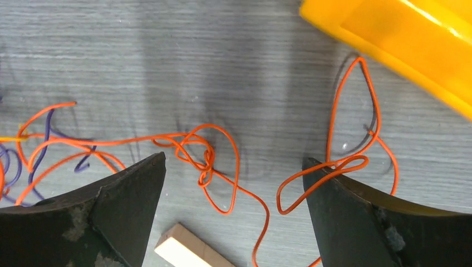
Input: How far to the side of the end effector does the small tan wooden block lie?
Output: The off-center distance of the small tan wooden block from the gripper centerline is 0.038 metres left.
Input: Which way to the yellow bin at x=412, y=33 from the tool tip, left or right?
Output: In the photo, the yellow bin is found to the right of the gripper.
